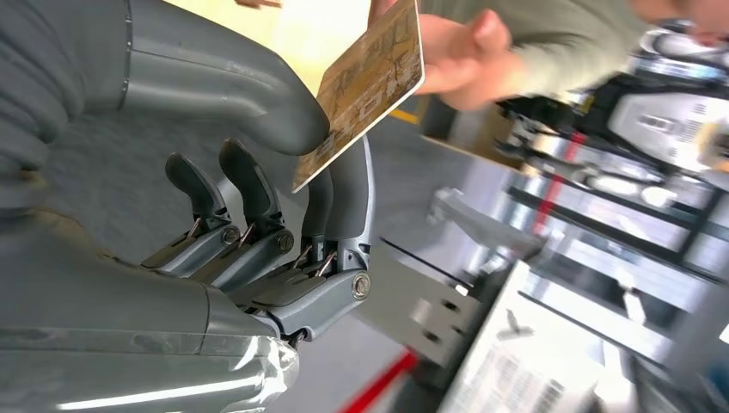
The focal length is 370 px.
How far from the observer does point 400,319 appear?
114.7 centimetres

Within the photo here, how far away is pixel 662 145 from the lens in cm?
206.6

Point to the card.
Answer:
(361,89)
